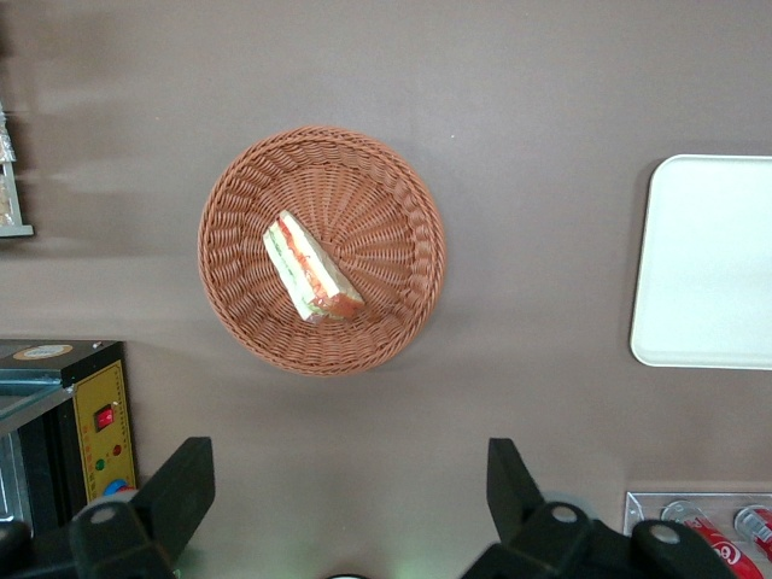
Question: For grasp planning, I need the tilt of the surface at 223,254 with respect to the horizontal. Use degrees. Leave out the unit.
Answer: 59

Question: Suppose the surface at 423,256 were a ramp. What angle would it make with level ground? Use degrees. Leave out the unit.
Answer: 52

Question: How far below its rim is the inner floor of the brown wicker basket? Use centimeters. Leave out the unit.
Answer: 4.2

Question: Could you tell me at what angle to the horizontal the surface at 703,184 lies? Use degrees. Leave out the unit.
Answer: 0

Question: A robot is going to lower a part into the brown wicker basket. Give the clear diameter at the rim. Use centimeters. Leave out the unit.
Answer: 27.6

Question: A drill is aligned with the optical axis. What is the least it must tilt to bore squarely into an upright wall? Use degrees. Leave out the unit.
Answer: 80

